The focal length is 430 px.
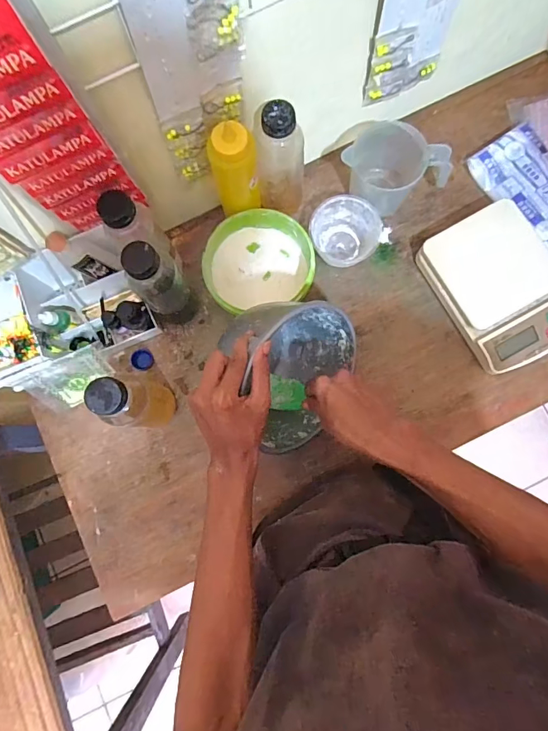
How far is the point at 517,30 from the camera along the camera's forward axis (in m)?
0.62

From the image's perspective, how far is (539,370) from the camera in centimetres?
61.8

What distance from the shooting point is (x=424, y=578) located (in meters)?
0.34

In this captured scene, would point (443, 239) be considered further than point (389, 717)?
Yes

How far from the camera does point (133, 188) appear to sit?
0.52 m

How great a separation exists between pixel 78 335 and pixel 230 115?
37.3cm

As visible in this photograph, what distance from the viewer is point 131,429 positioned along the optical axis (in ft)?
2.07

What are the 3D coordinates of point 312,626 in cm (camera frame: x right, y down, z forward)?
(3.0, 20.8, 34.1)

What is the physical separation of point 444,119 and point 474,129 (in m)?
0.05

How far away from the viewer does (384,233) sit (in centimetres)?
65.9

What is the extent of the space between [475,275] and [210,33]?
0.44 meters

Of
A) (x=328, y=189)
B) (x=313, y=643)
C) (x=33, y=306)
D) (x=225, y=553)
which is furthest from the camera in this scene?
(x=328, y=189)

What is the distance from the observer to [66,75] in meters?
0.36

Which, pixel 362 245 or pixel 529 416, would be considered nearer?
pixel 362 245

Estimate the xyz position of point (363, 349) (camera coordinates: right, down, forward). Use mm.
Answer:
(135, -24, 647)

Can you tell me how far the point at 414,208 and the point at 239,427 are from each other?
0.45 meters

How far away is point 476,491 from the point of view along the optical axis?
37.9 centimetres

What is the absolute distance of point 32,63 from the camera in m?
0.32

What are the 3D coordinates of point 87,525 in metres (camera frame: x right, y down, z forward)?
(-0.269, 0.230, 0.617)

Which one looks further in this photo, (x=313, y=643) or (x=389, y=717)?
(x=313, y=643)

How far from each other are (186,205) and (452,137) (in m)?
0.43

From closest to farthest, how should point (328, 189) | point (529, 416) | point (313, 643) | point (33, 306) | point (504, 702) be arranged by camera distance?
point (504, 702), point (313, 643), point (33, 306), point (328, 189), point (529, 416)

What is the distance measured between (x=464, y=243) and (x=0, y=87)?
1.814 feet
